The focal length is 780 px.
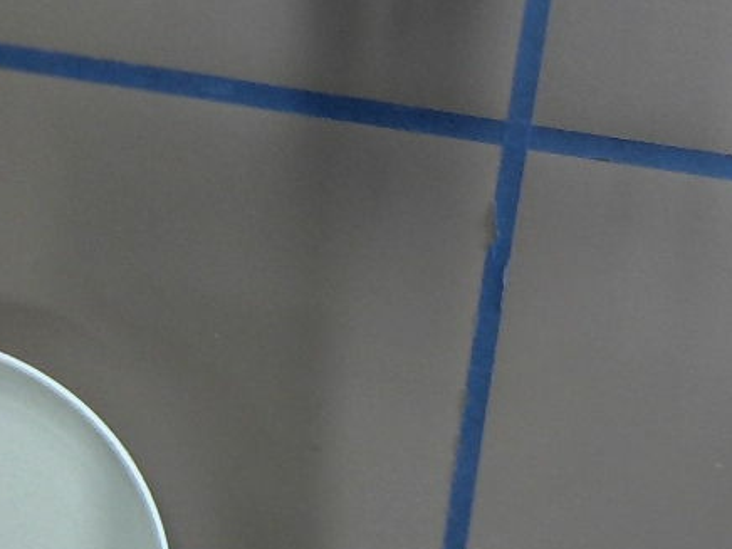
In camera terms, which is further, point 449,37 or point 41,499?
point 41,499

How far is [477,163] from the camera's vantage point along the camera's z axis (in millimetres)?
308

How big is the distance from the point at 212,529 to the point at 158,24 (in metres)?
0.205

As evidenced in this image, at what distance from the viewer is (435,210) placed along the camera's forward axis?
12.23 inches

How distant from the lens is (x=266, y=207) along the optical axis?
316mm

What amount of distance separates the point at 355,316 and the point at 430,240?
1.71 inches

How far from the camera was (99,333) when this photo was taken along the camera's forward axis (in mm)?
325

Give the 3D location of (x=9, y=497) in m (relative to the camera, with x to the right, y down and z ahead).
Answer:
(-0.145, 0.091, 0.329)

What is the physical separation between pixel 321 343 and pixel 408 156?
0.273 feet

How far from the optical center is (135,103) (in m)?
0.316

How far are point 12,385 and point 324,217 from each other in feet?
0.459

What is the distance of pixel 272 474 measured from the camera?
324 mm

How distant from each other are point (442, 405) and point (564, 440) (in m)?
0.053

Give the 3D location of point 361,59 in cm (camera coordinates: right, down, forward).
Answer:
(-0.1, -8.5, 30.8)

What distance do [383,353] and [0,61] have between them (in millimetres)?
190

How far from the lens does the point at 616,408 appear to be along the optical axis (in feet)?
1.022

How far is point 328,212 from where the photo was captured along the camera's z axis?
1.030ft

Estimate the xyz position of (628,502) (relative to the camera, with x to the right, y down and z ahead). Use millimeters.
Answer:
(109, 95, 314)

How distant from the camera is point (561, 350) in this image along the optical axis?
311mm
